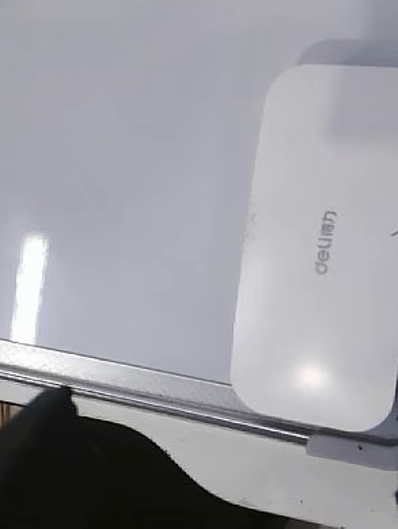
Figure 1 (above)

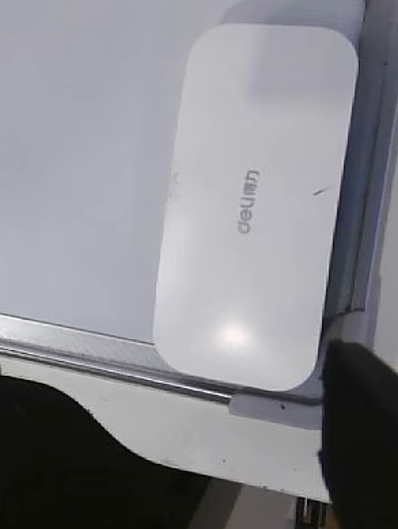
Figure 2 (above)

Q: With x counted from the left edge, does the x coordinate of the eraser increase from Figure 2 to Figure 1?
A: Yes.
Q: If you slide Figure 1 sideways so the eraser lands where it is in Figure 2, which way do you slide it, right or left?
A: Left.
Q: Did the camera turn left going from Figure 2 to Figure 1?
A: Yes.
